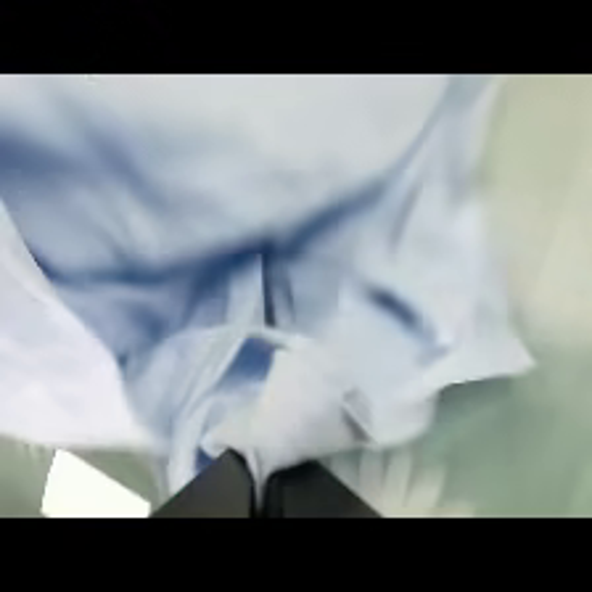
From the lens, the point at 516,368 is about 29 centimetres away.
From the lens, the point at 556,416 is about 28 centimetres away.
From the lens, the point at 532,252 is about 28 centimetres away.
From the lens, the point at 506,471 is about 30 centimetres away.
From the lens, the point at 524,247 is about 28 centimetres away.
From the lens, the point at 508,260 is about 28 centimetres away.
